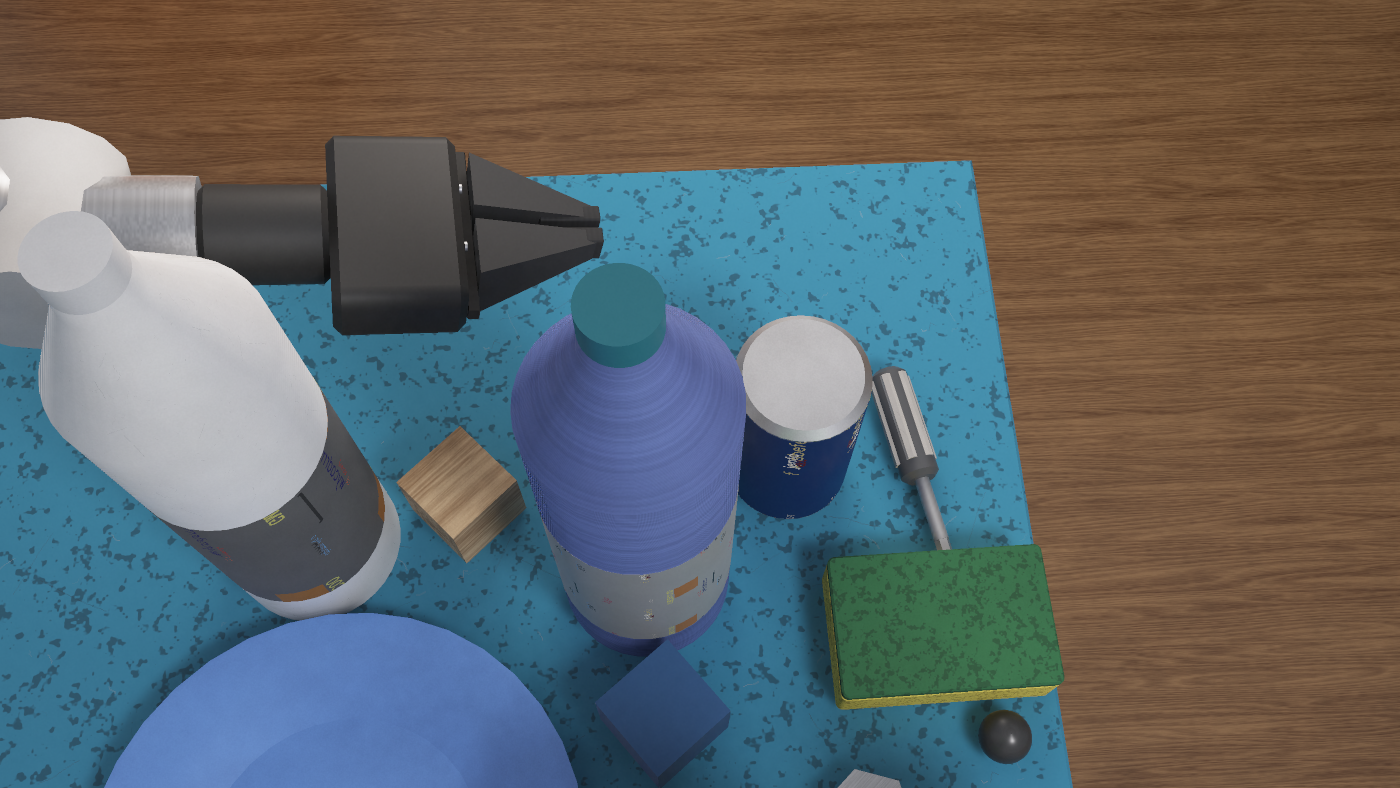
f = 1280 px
Question: Straight-line distance, the screwdriver at pixel [909, 442] to the sponge at pixel [940, 626]?
Answer: 0.105 meters

Question: Can you tell how far the ball at pixel [1005, 736] is from the camera?
Answer: 0.633 meters

Question: distance camera the sponge at pixel [940, 626]
Answer: 0.647 meters

Question: By what amount is the screwdriver at pixel [909, 442] deeper than the bottle at pixel [207, 417]?
Answer: 0.234 meters

Question: Tell me if the spot at pixel [563, 382] is beyond 0.8 meters from the camera. True or false?
Answer: false

Question: Give an estimate of the distance between the spot at pixel [1247, 779] and the bottle at pixel [207, 417].
Answer: 1.325 meters

Question: Quick one: depth of the spot at pixel [426, 298]?
Answer: 0.604 meters

Question: How far does the camera sit from the spot at pixel [951, 634]?
Answer: 0.645 meters

